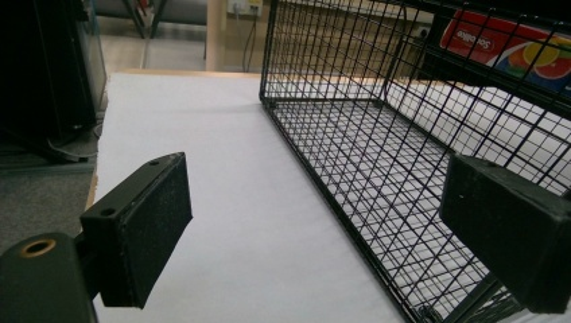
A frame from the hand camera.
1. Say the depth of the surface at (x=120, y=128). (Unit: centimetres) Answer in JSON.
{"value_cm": 30.4}
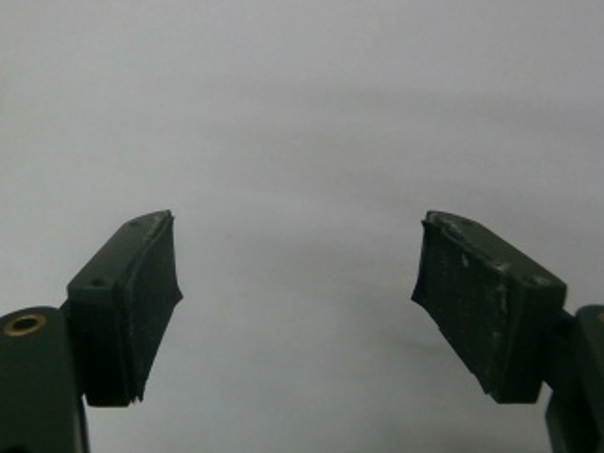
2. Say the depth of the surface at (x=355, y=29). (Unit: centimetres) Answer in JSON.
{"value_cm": 17.5}
